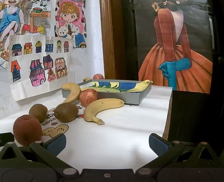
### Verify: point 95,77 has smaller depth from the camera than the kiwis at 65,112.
No.

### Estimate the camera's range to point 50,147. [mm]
87 mm.

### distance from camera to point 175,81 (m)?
0.88 m.

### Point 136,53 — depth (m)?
0.95 m.

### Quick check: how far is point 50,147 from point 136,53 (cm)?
95 cm.

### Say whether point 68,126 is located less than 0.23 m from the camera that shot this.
No.

